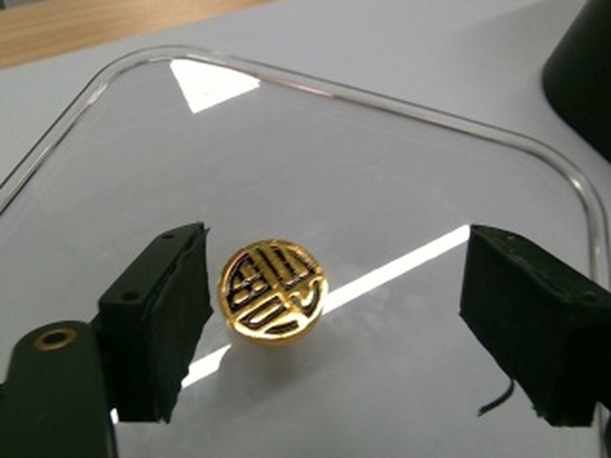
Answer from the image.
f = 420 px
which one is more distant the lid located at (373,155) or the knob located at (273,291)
The lid is farther.
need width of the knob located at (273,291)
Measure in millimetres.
Something like 34 millimetres.
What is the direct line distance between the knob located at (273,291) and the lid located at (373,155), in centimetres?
Around 9.5 centimetres, point to point.
